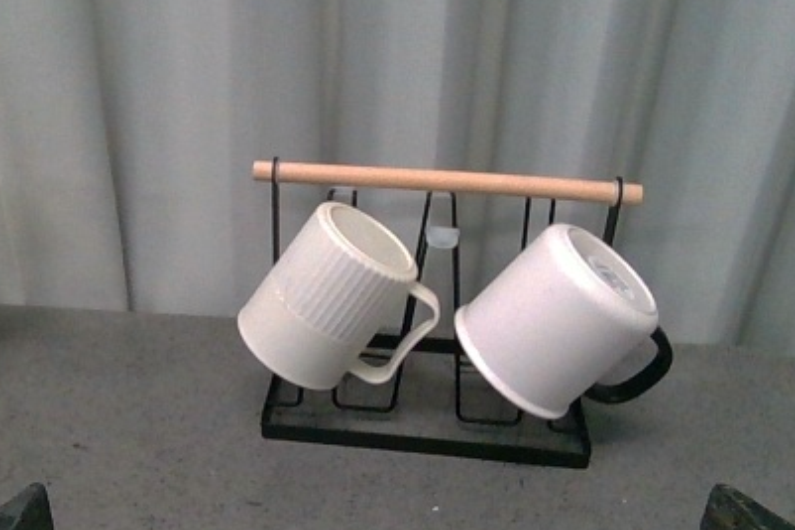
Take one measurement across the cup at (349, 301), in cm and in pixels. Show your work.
Actual size ≈ 11.2 cm
Opposite edges: (291, 380), (397, 239)
Size in pixels = √((397 − 291)² + (380 − 239)²) = 176 px
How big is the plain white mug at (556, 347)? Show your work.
Actual size ≈ 11.2 cm
Opposite edges: (505, 396), (635, 272)
Size in pixels = √((635 − 505)² + (396 − 272)²) = 180 px
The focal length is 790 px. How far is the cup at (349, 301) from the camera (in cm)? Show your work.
Depth = focal length × actual size / size in pixels = 790 × 11.2 / 176 = 50.3 cm
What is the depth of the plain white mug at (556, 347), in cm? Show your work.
Depth = focal length × actual size / size in pixels = 790 × 11.2 / 180 = 49.2 cm
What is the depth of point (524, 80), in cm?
60.9
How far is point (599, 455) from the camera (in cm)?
54.2
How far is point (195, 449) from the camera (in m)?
0.546
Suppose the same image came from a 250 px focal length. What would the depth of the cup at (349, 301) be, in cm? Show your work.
Depth = focal length × actual size / size in pixels = 250 × 11.2 / 176 = 15.9 cm
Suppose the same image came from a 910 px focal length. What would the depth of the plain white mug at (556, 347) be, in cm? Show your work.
Depth = focal length × actual size / size in pixels = 910 × 11.2 / 180 = 56.6 cm
